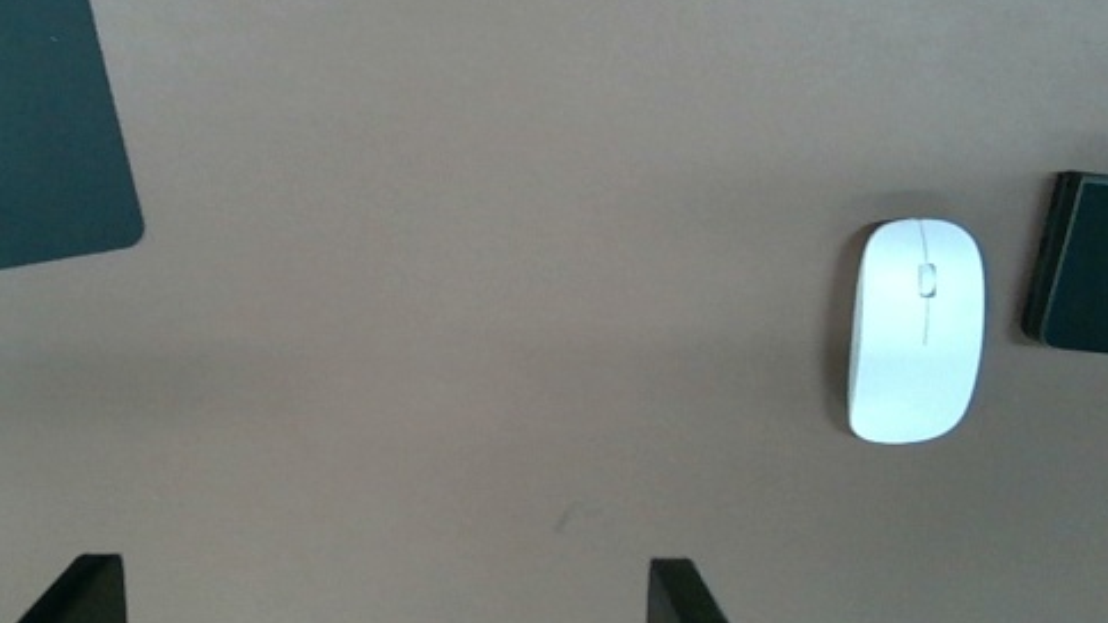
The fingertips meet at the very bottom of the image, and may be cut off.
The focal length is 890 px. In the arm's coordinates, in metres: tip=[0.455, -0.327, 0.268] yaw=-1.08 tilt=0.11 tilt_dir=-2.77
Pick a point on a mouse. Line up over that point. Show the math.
Mouse: pixel (921, 273)
Where the gripper would land: (428, 288)
Offset right in the image ≈ 0.229 m
Offset up in the image ≈ 0.009 m
Image right, in the arm's axes = (cos(yaw), sin(yaw)) = (cos(-1.08), sin(-1.08)) = (0.471, -0.882)
Image up, in the arm's axes = (-sin(yaw), cos(yaw)) = (0.882, 0.471)
Move = offset right × image right + offset up × image up = 0.229 × (0.471, -0.882) + 0.009 × (0.882, 0.471) = (0.116, -0.198) m
Target = tip + move = (0.455, -0.327) + (0.116, -0.198) = (0.571, -0.525) m
Length of the move = √(0.116² + (-0.198)²) = 0.229 m
Lined up before moving (within 0.02 m)? 0.229 ≥ 0.02, so no
